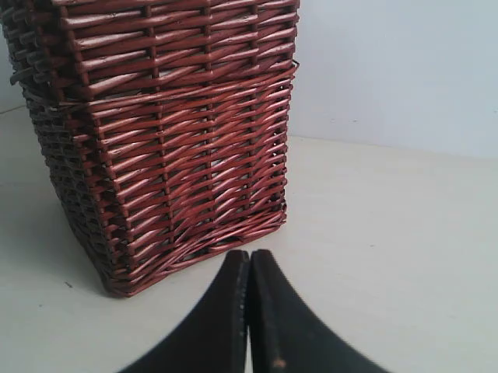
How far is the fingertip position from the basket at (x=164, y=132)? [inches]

about 8.5 in

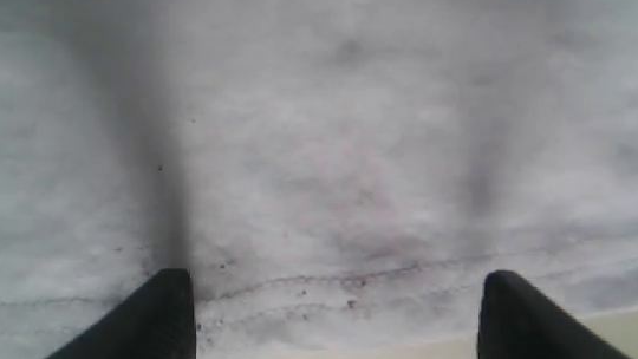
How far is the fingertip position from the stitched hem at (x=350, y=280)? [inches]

about 0.9 in

